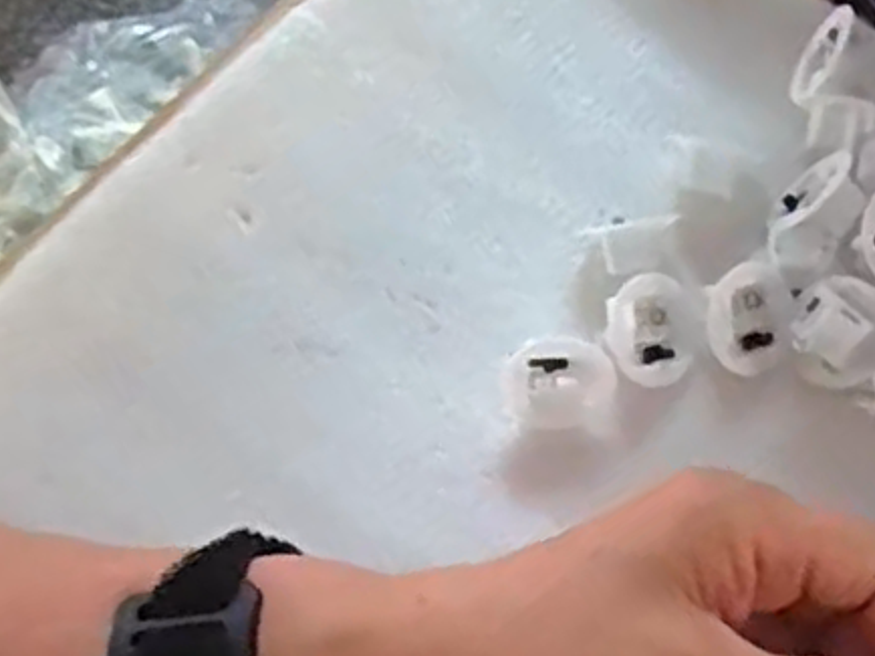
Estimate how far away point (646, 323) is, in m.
0.338
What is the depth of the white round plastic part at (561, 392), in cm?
34.2
